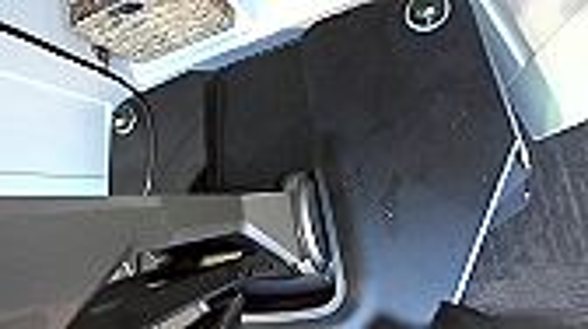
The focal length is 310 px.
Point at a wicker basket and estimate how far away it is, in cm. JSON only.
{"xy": [141, 29], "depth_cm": 68.0}
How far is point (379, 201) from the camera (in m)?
0.38
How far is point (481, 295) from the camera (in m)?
0.57
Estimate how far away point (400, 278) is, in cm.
35.8
